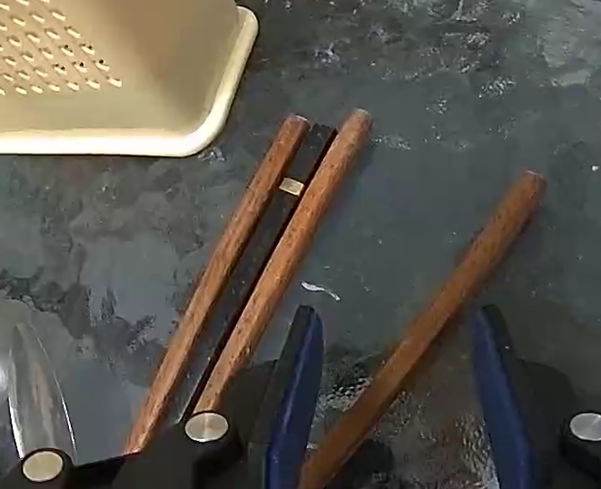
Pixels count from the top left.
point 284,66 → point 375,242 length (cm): 7.3
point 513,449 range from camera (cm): 7.6
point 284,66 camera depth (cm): 18.4
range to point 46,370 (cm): 16.9
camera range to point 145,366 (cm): 15.8
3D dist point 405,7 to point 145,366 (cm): 14.4
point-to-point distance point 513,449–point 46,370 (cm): 14.9
